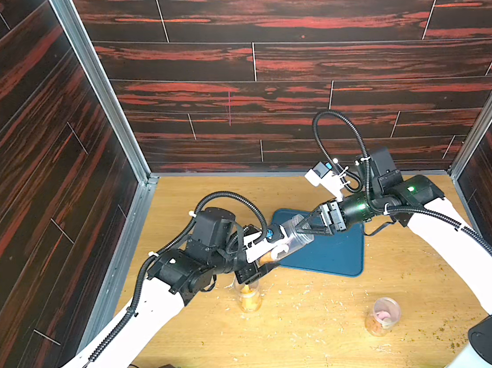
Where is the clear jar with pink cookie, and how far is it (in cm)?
(385, 316), 83.7 cm
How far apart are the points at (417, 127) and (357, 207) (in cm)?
61.5
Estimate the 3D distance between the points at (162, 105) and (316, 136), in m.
0.616
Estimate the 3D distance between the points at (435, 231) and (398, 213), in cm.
6.5
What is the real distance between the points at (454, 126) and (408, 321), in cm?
66.8
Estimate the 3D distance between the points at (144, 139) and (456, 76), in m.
1.021
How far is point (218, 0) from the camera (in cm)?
78.4
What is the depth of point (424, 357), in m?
0.822
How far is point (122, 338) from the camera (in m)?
0.437
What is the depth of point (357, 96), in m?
0.981
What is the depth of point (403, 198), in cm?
52.7
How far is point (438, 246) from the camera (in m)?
0.512
